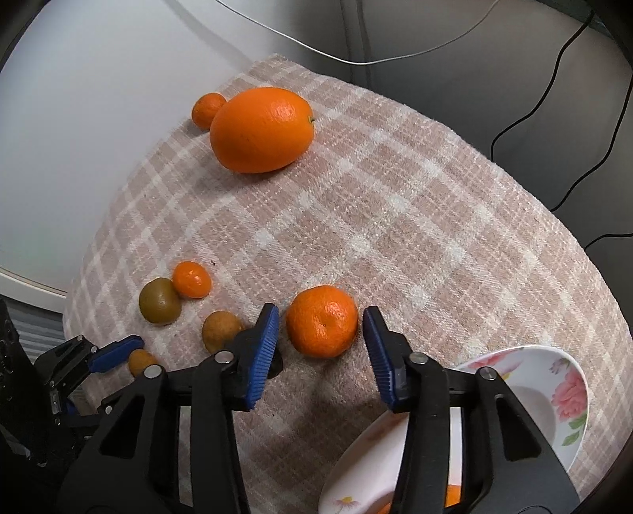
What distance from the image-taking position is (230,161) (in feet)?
0.510

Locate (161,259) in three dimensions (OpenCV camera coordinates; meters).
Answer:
(-0.129, 0.008, 0.170)

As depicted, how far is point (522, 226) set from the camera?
0.424 ft

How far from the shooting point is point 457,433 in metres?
0.095

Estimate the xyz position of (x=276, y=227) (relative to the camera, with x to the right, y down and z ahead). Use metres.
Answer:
(-0.028, -0.015, 0.161)

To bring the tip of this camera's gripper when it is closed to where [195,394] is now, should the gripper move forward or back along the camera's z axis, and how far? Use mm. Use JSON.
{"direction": "back", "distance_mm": 73}

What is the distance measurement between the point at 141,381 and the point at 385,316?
122mm

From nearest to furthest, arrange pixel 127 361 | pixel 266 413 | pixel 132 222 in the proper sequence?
pixel 266 413
pixel 127 361
pixel 132 222

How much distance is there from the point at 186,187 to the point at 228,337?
143 millimetres

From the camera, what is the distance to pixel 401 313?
5.12 inches

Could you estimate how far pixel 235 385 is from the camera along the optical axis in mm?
67

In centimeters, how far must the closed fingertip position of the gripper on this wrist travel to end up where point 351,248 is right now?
4.5

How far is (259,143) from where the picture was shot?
5.49 inches

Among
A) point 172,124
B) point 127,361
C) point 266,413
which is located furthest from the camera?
point 172,124

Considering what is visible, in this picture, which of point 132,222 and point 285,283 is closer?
point 285,283

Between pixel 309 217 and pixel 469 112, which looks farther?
pixel 469 112

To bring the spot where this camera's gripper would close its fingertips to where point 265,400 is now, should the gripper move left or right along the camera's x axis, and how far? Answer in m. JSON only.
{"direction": "left", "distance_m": 0.034}

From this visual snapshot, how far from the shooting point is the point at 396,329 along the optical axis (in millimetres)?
127

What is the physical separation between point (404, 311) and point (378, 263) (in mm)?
33

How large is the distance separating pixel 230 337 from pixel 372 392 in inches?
3.38

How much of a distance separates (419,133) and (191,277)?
196mm

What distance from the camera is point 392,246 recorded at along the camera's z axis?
14.3 cm

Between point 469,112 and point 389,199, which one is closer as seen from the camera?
point 389,199

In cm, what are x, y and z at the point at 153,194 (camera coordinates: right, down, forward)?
(-16.4, -5.5, 19.8)

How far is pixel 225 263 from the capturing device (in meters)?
0.160

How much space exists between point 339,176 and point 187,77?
225 millimetres

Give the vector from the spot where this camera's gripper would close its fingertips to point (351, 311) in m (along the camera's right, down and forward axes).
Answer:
(0.015, -0.007, -0.014)
